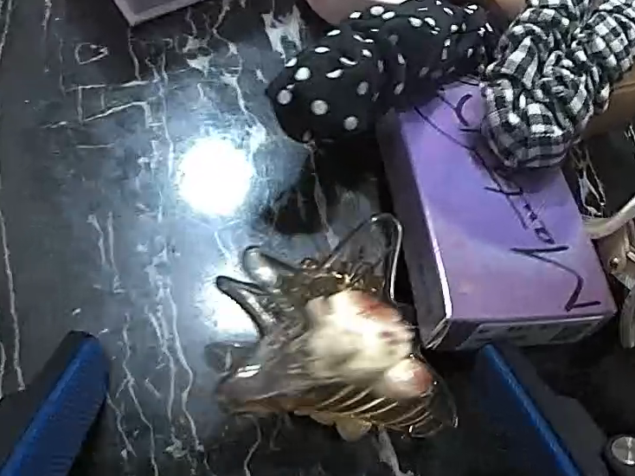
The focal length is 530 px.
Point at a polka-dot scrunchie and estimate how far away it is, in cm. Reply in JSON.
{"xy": [390, 55], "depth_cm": 12.7}
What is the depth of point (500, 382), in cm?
9.8
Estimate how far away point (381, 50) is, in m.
0.127
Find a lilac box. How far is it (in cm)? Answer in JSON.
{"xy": [496, 247], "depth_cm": 11.8}
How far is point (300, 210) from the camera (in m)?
0.148
